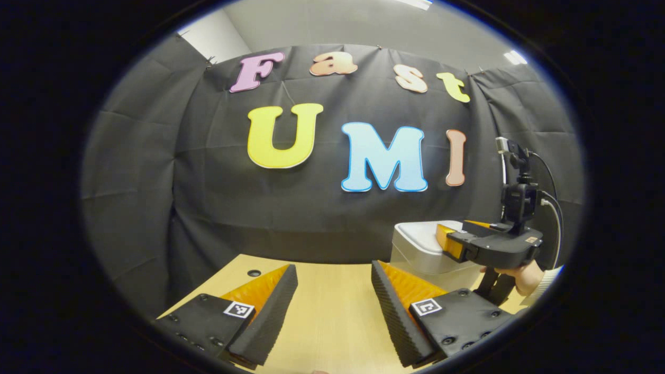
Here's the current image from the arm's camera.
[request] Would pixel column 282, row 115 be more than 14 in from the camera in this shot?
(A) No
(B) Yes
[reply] (B)
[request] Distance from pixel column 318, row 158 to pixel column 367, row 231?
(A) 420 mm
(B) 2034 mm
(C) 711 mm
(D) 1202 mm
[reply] (A)
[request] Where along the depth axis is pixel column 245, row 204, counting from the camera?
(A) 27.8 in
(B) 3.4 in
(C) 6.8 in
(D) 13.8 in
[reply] (A)
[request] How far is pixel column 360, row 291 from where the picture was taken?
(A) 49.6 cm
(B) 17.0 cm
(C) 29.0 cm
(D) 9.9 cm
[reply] (A)
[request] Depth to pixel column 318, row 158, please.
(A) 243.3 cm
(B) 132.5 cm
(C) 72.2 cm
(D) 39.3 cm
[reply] (C)
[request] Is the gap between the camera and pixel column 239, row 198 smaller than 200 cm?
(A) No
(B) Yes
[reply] (B)
